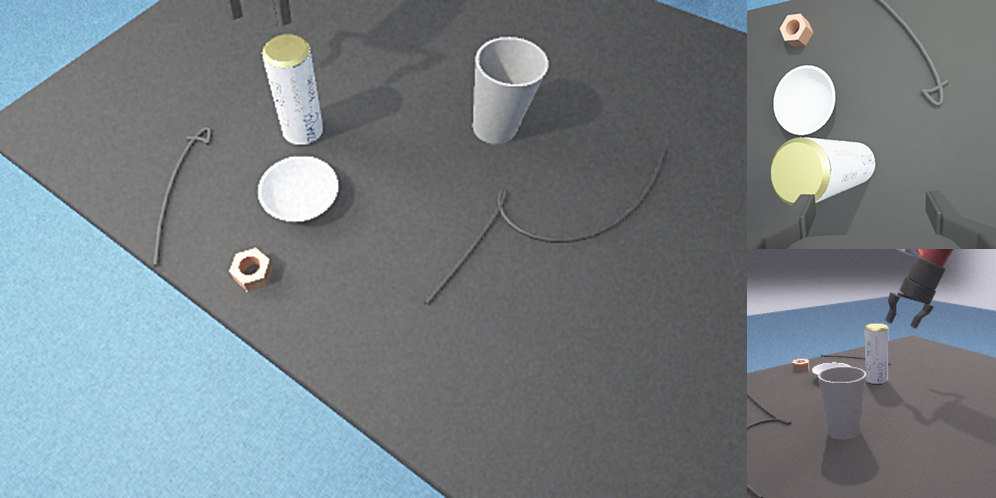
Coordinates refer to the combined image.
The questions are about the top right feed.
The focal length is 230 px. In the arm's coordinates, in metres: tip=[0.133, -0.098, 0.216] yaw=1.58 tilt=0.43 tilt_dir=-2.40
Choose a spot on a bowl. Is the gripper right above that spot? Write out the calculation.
Bowl: at (804, 99)
Spot straight below the gripper: (900, 178)
Error right in the picture ≈ -0.134 m
Error up in the picture ≈ 0.111 m
Picture right, in the arm's axes = (cos(yaw), sin(yaw)) = (cos(1.58), sin(1.58)) = (-0.009, 1.000)
Picture up, in the arm's axes = (-sin(yaw), cos(yaw)) = (-1.000, -0.009)
Move = error right × picture right + error up × picture up = -0.134 × (-0.009, 1.000) + 0.111 × (-1.000, -0.009) = (-0.110, -0.135) m
Goal = tip + move = (0.133, -0.098) + (-0.110, -0.135) = (0.023, -0.233) m
Length of the move = √((-0.110)² + (-0.135)²) = 0.174 m
Lined up (within 0.02 m)? 0.174 ≥ 0.02, so no
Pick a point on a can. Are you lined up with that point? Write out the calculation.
Can: at (819, 168)
Spot straight below the gripper: (900, 178)
Error right in the picture ≈ -0.038 m
Error up in the picture ≈ 0.022 m
Picture right, in the arm's axes = (cos(yaw), sin(yaw)) = (cos(1.58), sin(1.58)) = (-0.009, 1.000)
Picture up, in the arm's axes = (-sin(yaw), cos(yaw)) = (-1.000, -0.009)
Move = error right × picture right + error up × picture up = -0.038 × (-0.009, 1.000) + 0.022 × (-1.000, -0.009) = (-0.022, -0.038) m
Goal = tip + move = (0.133, -0.098) + (-0.022, -0.038) = (0.111, -0.136) m
Length of the move = √((-0.022)² + (-0.038)²) = 0.044 m
Lined up (within 0.02 m)? 0.044 ≥ 0.02, so no
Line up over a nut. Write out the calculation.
Nut: at (793, 27)
Spot straight below the gripper: (900, 178)
Error right in the picture ≈ -0.154 m
Error up in the picture ≈ 0.225 m
Picture right, in the arm's axes = (cos(yaw), sin(yaw)) = (cos(1.58), sin(1.58)) = (-0.009, 1.000)
Picture up, in the arm's axes = (-sin(yaw), cos(yaw)) = (-1.000, -0.009)
Move = error right × picture right + error up × picture up = -0.154 × (-0.009, 1.000) + 0.225 × (-1.000, -0.009) = (-0.224, -0.156) m
Goal = tip + move = (0.133, -0.098) + (-0.224, -0.156) = (-0.091, -0.254) m
Length of the move = √((-0.224)² + (-0.156)²) = 0.273 m
Lined up to begin with (within 0.02 m)? 0.273 ≥ 0.02, so no
